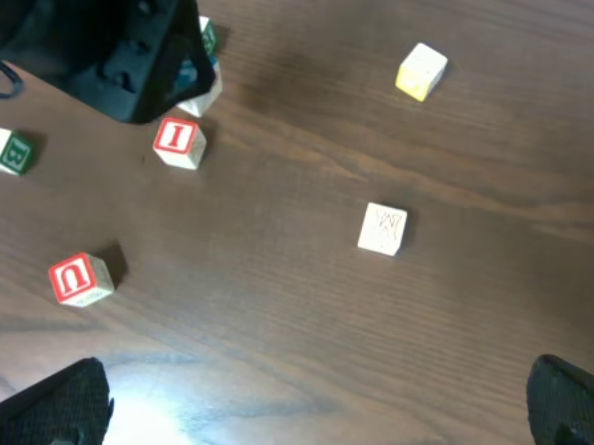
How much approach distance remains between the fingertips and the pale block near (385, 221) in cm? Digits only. 22.8
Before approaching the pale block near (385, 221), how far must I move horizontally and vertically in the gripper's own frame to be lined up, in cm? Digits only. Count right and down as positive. 5.4, 5.7
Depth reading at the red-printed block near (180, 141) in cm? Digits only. 34.9
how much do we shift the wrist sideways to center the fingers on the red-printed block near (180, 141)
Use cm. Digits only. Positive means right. -10.8
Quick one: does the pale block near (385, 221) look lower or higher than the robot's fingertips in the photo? higher
